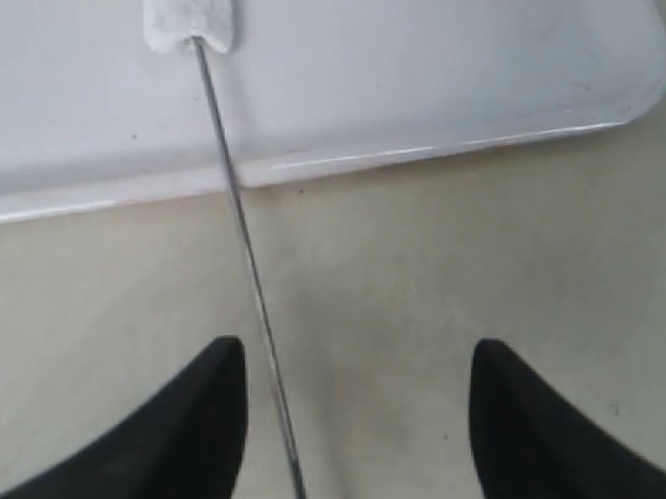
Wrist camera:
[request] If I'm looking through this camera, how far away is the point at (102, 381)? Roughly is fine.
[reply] about 15 cm
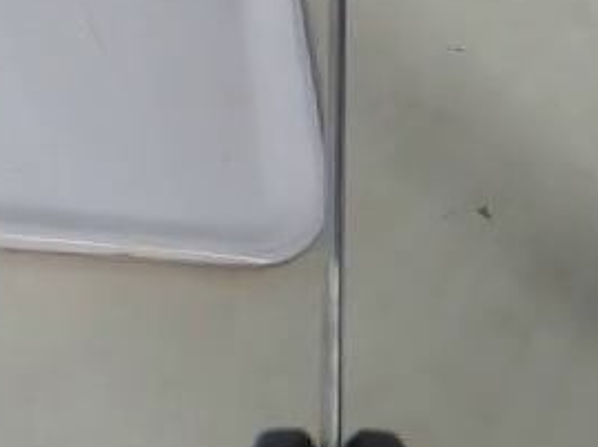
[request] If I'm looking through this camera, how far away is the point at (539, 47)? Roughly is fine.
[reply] about 45 cm
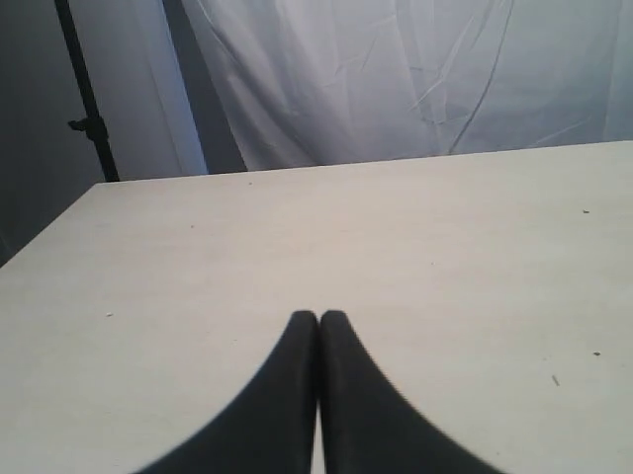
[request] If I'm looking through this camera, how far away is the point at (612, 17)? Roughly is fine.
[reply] about 68 cm
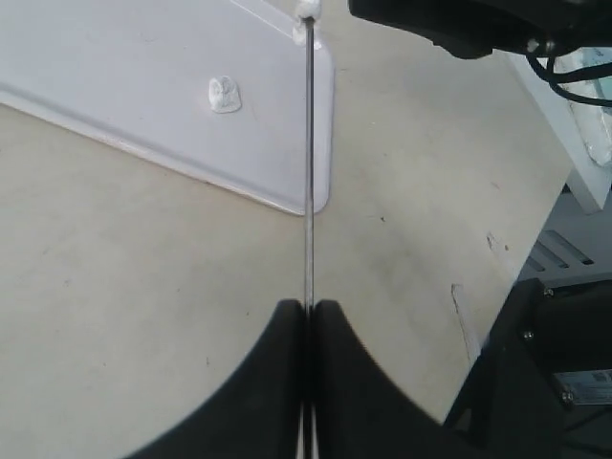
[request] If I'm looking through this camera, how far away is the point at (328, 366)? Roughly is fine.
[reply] about 8 cm
